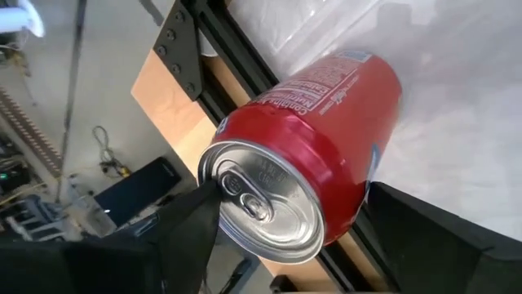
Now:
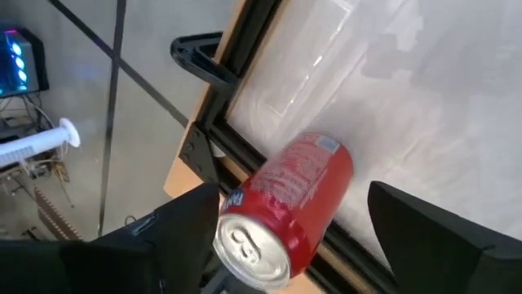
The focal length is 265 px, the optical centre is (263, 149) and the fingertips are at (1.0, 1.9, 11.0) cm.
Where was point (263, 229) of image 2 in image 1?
[271, 156]
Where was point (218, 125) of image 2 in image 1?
[214, 9]
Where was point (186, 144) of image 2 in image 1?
[165, 30]
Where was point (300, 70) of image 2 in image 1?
out of view
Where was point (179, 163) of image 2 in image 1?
[153, 59]
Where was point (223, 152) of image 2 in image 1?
[214, 50]
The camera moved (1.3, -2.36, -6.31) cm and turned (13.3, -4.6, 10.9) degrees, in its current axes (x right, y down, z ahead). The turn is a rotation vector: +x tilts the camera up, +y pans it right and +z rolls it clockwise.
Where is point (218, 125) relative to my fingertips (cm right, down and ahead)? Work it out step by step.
In image 1: (214, 9)
Lens distortion: small
Corrected for the turn = (214, 9) rotated by (-13.3, 4.6, -10.9) degrees = (221, 90)
Disparity in y = 90 - 125 = -35 px
Pixels from centre = 90 - 149 = -59 px
Depth = (focal length * move down - pixels from centre * move ahead) / disparity = (265 * (-2.36) - (-59) * (-6.31)) / (-35) = (-625.4 - 372.29) / (-35) = -997.69 / (-35) = 28.5 cm
Right of the camera = (x - centre x) * depth / focal length = (218 - 263) * 28.5 / 265 = -4.8 cm
Down from the camera = (y - centre y) * depth / focal length = (125 - 149) * 28.5 / 265 = -2.6 cm
Offset = (right, down, depth) - fingertips = (-4.8, -2.6, 28.5) - (1.0, 1.9, 11.0) = (-5.8, -4.5, 17.5) cm
Between the fingers? no
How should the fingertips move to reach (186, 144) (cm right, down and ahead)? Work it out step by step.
In image 1: (165, 30)
Lens distortion: small
Corrected for the turn = (165, 30) rotated by (-13.3, 4.6, -10.9) degrees = (181, 116)
Disparity in y = 116 - 144 = -28 px
Pixels from centre = 116 - 149 = -33 px
Depth = (focal length * move down - pixels from centre * move ahead) / disparity = (265 * (-2.36) - (-33) * (-6.31)) / (-28) = (-625.4 - 208.23) / (-28) = -833.63 / (-28) = 29.8 cm
Right of the camera = (x - centre x) * depth / focal length = (186 - 263) * 29.8 / 265 = -8.7 cm
Down from the camera = (y - centre y) * depth / focal length = (144 - 149) * 29.8 / 265 = -0.6 cm
Offset = (right, down, depth) - fingertips = (-8.7, -0.6, 29.8) - (1.0, 1.9, 11.0) = (-9.7, -2.5, 18.8) cm
Between the fingers? no
